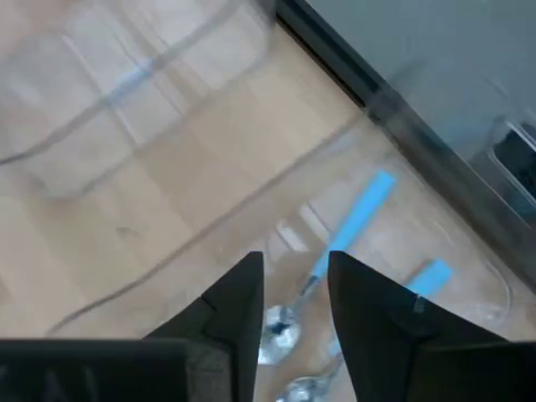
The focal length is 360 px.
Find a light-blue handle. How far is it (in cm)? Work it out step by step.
Location: (375, 193)
Endpoints: (317, 277), (389, 173)
Size in pixels = sqrt((389 - 317)^2 + (277 - 173)^2) = 126 px
Physical size ≈ 9.2 cm
Distance = focal length * physical size / size in pixels = 360 * 9.2 / 126 = 26.3 cm
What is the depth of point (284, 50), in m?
0.294
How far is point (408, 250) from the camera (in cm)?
25.5
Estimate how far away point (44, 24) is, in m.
0.318
